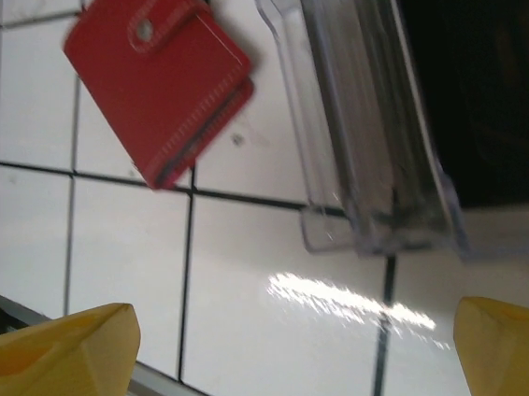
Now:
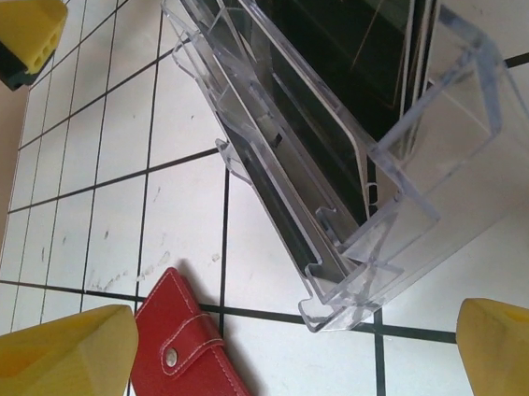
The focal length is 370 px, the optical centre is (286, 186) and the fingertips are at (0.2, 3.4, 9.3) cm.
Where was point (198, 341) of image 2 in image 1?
[179, 7]
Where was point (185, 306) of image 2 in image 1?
out of view
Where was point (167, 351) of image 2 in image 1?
[139, 24]
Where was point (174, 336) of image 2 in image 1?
[147, 6]
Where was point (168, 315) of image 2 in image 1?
out of view
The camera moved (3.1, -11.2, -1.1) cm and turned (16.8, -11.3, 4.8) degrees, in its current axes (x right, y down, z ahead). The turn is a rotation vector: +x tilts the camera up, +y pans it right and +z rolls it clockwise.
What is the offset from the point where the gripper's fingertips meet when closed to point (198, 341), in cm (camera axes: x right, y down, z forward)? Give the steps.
Same point in image 1: (179, 7)
Lens distortion: small
Without the rotation = (179, 7) rotated by (-16.8, 11.3, -4.8) degrees = (252, 137)
Parallax in y = 137 - 341 = -204 px
Pixels from centre = 137 - 186 = -49 px
Depth = (focal length · move down - pixels from centre · move ahead) / parallax = (370 · (-11.2) - (-49) · (-1.1)) / (-204) = (-4144 - 53.9) / (-204) = -4197.9 / (-204) = 20.6 cm
Right of the camera = (x - centre x) · depth / focal length = (198 - 286) · 20.6 / 370 = -4.9 cm
Down from the camera = (y - centre y) · depth / focal length = (341 - 186) · 20.6 / 370 = 8.6 cm
From the fingertips = (right, down, depth) - fingertips = (-4.9, 8.6, 20.6) - (0.2, 3.4, 9.3) = (-5.1, 5.2, 11.3) cm
Between the fingers? no
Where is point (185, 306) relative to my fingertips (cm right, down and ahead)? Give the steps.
Same point in image 1: out of view, so can't triangulate
Estimated depth ≈ 21.8 cm
Right of the camera = (x - centre x) · depth / focal length = (185 - 286) · 21.8 / 370 = -6.0 cm
Down from the camera = (y - centre y) · depth / focal length = (306 - 186) · 21.8 / 370 = 7.1 cm
From the fingertips = (right, down, depth) - fingertips = (-6.0, 7.1, 21.8) - (0.2, 3.4, 9.3) = (-6.2, 3.7, 12.5) cm
Between the fingers? no
